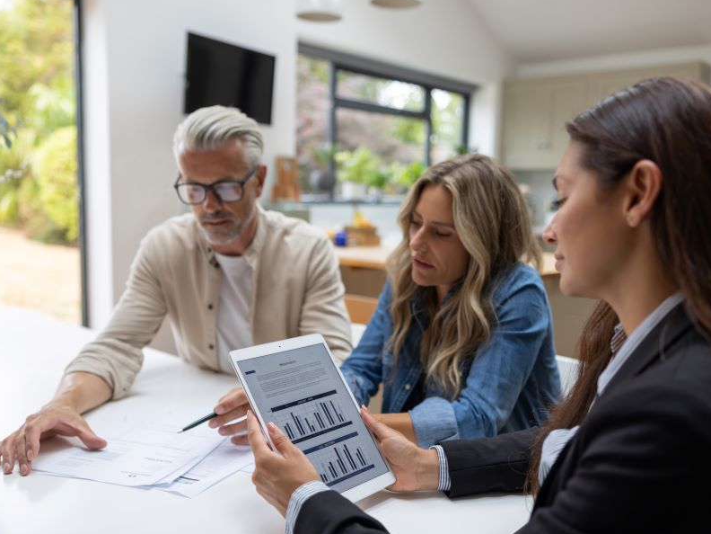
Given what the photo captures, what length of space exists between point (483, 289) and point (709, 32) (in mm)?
5334

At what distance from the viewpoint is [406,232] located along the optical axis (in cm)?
162

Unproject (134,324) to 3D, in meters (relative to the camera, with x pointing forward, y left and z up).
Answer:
(1.71, 0.59, -0.15)

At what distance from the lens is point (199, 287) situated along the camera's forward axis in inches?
72.9

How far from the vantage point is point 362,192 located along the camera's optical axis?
5028mm

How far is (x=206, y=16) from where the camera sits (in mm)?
3769

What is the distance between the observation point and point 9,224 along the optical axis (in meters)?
3.79

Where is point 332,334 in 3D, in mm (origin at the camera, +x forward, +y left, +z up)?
(1767, 63, -189)

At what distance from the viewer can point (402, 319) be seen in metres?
1.54

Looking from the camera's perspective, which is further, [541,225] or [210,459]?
[541,225]

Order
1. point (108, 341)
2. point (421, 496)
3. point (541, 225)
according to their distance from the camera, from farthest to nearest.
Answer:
point (541, 225) → point (108, 341) → point (421, 496)

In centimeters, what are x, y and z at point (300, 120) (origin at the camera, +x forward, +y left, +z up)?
(490, 42, 113)

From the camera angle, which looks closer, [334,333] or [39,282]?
[334,333]

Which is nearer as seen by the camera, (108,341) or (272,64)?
(108,341)

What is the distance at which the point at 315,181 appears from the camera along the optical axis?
181 inches

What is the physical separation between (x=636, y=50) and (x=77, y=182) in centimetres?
509

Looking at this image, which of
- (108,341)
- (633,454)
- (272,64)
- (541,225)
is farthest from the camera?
(541,225)

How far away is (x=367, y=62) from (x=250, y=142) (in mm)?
3678

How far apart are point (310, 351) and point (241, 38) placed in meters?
3.31

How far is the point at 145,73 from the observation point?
3482 mm

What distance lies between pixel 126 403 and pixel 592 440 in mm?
1149

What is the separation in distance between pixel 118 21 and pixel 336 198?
2.18m

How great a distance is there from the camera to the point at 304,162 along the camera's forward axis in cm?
489
